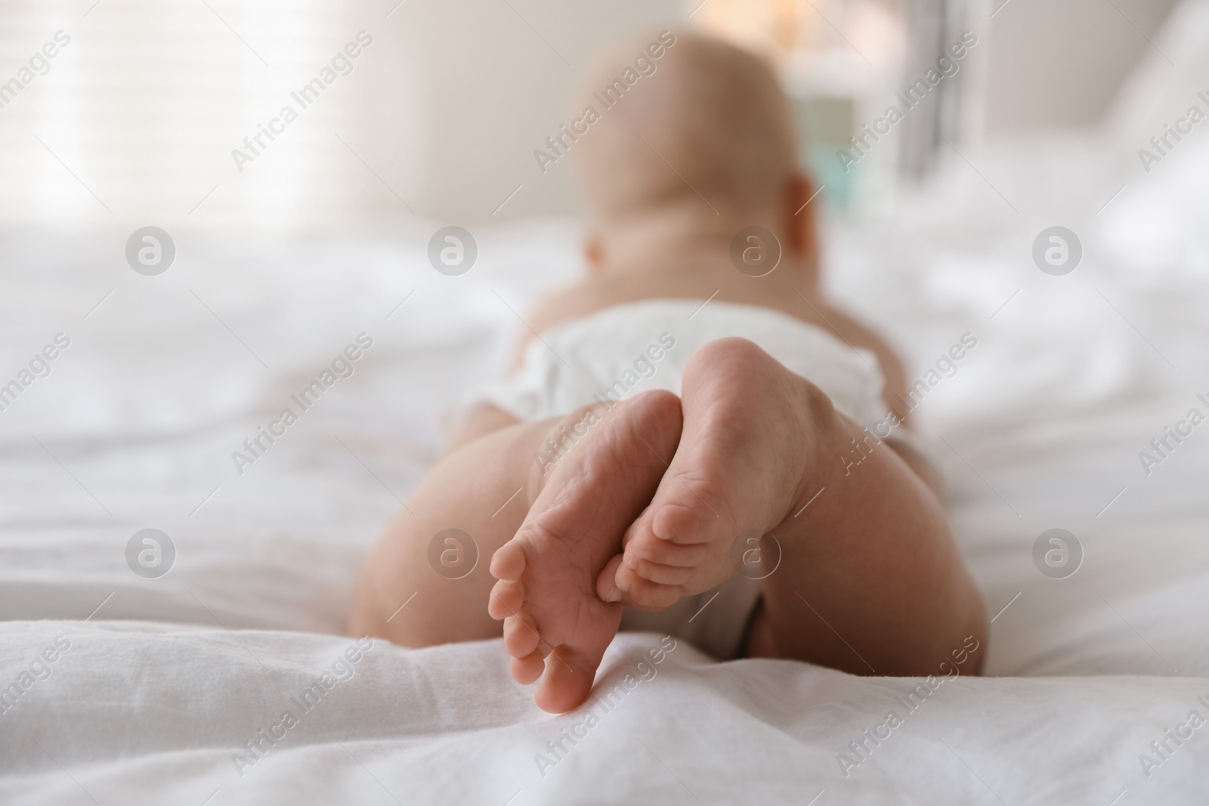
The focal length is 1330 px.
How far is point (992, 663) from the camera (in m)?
0.560
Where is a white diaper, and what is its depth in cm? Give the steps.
Position in the image: (660, 365)
Endpoints: (592, 314), (759, 600)
Size in the image = √((759 - 592)² + (600 - 314)²) = 331 px
Actual size ≈ 15.9 cm
Distance = focal length · actual size / size in the image = 1330 · 15.9 / 331 = 63.9 cm
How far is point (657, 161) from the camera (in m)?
0.825
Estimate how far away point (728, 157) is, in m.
0.822
